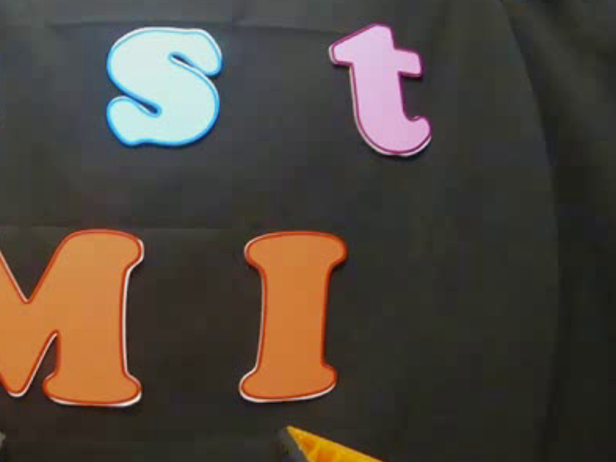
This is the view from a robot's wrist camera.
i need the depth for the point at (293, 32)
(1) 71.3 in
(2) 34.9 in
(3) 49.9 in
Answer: 2
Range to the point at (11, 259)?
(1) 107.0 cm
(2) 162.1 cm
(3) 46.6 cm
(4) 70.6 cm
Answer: 4
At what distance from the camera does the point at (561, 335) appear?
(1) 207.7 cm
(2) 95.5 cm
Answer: 2
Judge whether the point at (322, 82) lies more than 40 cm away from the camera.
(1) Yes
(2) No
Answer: 1
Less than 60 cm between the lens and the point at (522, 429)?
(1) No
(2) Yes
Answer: 1
